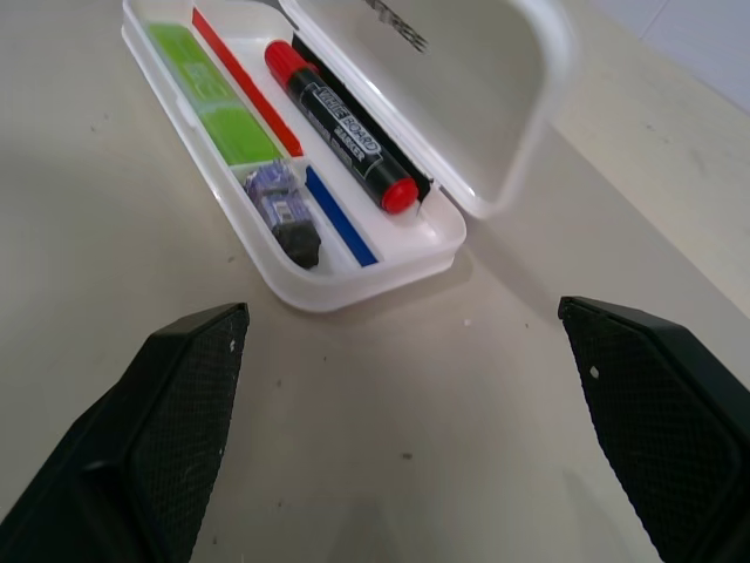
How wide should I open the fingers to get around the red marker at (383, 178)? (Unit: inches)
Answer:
0.7 inches
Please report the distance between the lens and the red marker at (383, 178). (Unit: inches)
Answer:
7.9 inches
